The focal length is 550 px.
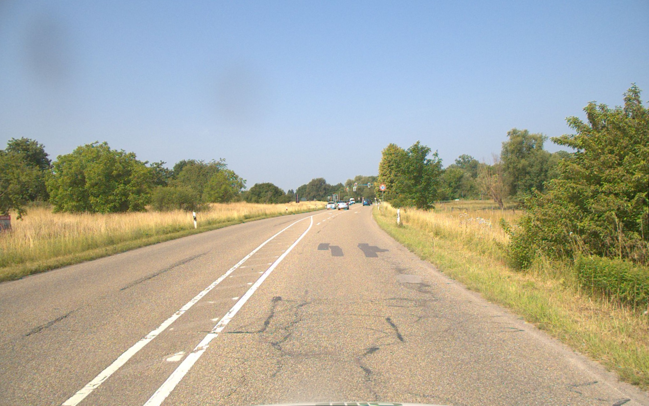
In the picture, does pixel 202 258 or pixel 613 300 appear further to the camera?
pixel 202 258

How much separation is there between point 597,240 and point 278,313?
22.5 ft

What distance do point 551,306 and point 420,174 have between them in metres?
41.6

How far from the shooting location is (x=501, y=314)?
24.8 ft

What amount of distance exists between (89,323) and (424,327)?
4.13 metres

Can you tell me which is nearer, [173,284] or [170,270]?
[173,284]

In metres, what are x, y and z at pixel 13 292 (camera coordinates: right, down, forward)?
(-5.39, 1.50, 9.29)

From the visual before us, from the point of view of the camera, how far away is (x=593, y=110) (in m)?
11.6

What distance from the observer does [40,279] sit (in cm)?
1077

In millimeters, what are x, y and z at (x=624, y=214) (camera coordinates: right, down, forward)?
(5437, 255, 10064)

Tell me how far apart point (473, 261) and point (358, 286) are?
212 inches

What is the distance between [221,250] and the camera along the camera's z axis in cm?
1699

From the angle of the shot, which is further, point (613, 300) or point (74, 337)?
point (613, 300)

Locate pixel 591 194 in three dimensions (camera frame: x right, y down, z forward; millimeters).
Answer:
(4960, -92, 10334)

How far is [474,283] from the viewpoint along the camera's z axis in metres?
9.91

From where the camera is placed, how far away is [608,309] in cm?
818

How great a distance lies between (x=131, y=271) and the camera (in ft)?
38.7

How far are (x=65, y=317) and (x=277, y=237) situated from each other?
1573 centimetres

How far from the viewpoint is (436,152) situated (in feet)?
158

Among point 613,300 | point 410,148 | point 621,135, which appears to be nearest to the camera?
point 613,300

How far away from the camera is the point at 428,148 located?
48282 mm

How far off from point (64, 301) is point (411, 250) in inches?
434

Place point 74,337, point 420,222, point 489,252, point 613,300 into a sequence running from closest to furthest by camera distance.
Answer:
point 74,337
point 613,300
point 489,252
point 420,222
